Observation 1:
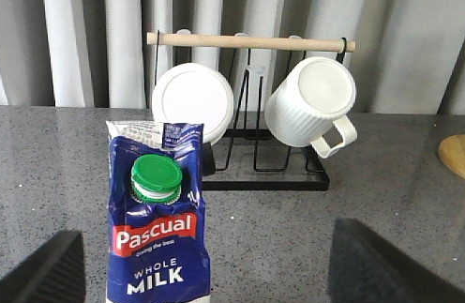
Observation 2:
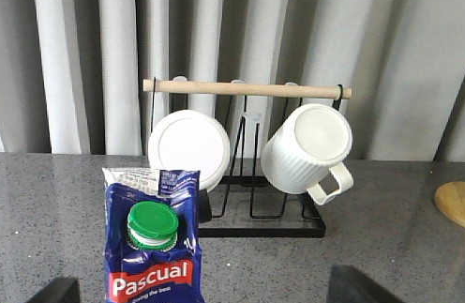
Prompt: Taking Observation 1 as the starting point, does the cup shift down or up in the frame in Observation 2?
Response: Down.

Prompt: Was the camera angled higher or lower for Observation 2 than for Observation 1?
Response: Higher.

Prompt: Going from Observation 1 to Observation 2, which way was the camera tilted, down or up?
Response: Up.

